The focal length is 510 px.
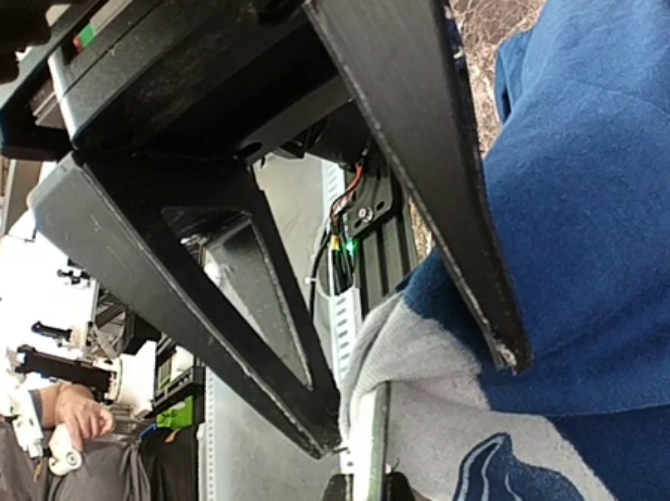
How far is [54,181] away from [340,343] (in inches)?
15.96

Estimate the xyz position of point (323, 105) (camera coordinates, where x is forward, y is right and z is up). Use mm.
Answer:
(126, -3, 37)

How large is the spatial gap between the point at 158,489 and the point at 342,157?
32.08 inches

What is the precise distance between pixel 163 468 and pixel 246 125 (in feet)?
3.26

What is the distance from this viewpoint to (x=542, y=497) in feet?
0.38

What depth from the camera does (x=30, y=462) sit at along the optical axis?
931 millimetres

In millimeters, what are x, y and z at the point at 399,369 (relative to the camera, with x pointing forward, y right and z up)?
(95, 12, -23)

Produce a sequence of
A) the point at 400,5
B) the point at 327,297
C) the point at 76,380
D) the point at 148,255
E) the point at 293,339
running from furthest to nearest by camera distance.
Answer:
1. the point at 76,380
2. the point at 327,297
3. the point at 293,339
4. the point at 148,255
5. the point at 400,5

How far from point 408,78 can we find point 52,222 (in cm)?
7.0

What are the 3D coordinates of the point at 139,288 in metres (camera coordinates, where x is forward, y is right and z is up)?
(0.090, -0.036, -0.007)

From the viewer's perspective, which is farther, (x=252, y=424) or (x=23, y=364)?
(x=23, y=364)

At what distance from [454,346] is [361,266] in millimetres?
375

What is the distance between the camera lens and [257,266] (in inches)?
4.91

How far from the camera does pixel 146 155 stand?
0.335ft

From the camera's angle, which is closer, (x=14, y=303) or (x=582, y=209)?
(x=582, y=209)

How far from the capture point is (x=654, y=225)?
0.379 feet

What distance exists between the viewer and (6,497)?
840 millimetres

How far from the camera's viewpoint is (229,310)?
0.10 m

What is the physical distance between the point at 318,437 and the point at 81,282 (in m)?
3.76

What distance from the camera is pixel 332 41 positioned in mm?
67

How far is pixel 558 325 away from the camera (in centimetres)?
10.8

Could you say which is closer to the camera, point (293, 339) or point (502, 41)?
point (293, 339)

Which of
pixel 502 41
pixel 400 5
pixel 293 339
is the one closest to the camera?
pixel 400 5
